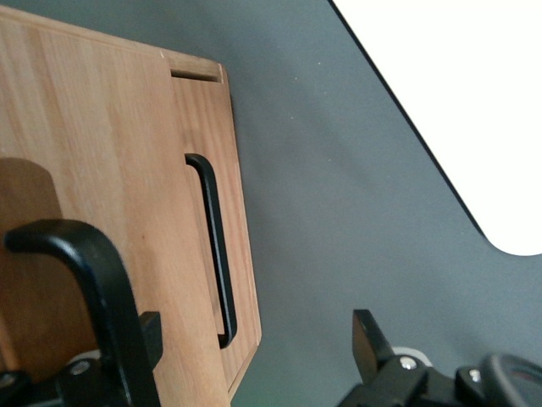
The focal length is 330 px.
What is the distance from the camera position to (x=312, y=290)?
0.393m

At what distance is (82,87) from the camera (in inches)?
5.52

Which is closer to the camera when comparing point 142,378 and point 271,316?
point 142,378

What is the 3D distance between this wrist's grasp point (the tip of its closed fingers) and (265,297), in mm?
270

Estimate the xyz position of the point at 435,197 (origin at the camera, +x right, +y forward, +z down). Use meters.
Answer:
(0.158, 0.319, -0.006)

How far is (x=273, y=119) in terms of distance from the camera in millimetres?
347

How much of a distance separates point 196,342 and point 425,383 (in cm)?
15.4

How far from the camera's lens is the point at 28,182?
0.117 meters

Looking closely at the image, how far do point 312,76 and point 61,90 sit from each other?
24.1 centimetres

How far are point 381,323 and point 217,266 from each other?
22.6cm

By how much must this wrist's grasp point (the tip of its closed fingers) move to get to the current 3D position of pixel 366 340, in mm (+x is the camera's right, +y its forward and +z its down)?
(41, -43, -6)

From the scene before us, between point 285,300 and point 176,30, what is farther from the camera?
point 285,300

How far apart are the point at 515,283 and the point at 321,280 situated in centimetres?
19.5

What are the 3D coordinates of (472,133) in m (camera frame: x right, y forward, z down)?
(0.177, 0.291, -0.063)

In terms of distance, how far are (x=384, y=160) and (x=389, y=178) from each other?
0.019m

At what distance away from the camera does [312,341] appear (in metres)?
0.414

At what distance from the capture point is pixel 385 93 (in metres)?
0.307

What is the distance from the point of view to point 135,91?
170 mm

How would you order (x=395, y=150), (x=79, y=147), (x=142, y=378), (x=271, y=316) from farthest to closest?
(x=271, y=316), (x=395, y=150), (x=79, y=147), (x=142, y=378)

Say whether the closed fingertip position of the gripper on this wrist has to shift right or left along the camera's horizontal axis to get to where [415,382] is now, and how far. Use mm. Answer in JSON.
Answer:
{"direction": "right", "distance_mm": 48}

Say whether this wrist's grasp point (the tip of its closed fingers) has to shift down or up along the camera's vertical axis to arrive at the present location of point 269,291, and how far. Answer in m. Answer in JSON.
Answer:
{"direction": "down", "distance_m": 0.057}

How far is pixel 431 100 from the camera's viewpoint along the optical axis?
0.962ft

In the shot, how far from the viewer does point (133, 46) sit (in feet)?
0.574

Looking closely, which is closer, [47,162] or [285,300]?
[47,162]

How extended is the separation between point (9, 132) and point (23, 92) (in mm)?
16

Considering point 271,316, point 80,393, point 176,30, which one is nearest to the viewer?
point 80,393

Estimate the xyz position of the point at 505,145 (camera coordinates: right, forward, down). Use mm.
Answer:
(204, 287, -52)
